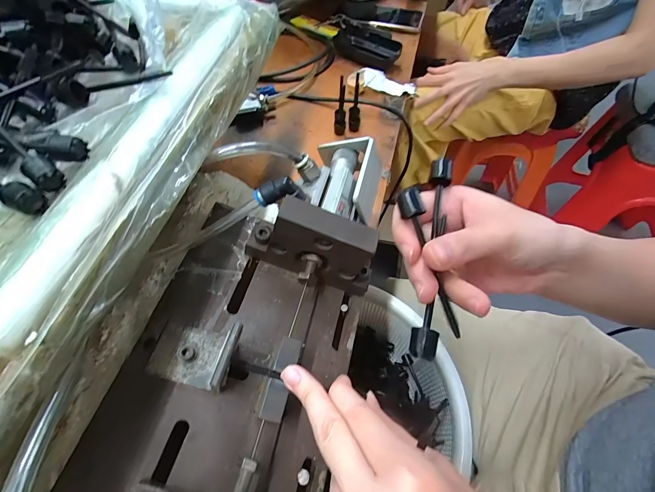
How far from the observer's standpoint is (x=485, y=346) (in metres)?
0.418

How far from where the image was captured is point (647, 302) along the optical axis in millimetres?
270

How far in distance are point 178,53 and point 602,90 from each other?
829mm

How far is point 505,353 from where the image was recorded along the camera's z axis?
40.8cm

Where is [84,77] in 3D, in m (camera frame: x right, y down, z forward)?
(-0.180, -0.124, 0.241)

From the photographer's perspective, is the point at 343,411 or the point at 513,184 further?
the point at 513,184

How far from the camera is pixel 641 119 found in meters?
0.768

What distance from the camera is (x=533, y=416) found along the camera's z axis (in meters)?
0.363

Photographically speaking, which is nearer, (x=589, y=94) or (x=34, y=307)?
(x=34, y=307)

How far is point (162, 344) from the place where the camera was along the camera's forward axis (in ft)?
0.708

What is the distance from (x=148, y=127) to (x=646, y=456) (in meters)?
0.421

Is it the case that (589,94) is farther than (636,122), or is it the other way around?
(636,122)

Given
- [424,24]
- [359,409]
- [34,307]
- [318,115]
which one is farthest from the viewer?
[424,24]

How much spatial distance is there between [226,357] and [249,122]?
13.42 inches

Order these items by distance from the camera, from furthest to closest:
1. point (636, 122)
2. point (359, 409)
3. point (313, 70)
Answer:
point (636, 122) > point (313, 70) > point (359, 409)

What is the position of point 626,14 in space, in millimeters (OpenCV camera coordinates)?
(553, -428, 604)

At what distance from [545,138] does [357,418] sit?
0.927 metres

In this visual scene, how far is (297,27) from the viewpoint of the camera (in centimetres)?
58.5

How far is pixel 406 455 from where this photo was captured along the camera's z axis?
0.138 metres

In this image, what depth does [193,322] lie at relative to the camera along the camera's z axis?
230mm

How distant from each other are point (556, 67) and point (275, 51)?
504mm

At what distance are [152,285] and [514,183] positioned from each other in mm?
1384

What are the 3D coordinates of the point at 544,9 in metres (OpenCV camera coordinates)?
(0.413, -0.451, 0.622)
